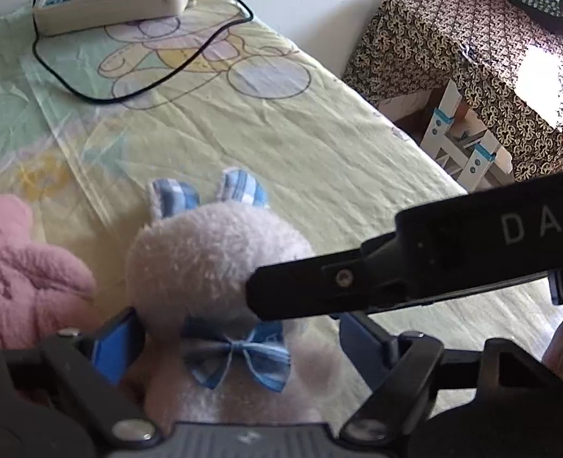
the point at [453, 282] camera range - 75 millimeters
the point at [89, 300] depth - 165 millimeters
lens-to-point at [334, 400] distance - 174 millimeters
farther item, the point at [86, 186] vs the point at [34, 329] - The point at [86, 186]
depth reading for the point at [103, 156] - 241 millimeters
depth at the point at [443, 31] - 649 millimeters
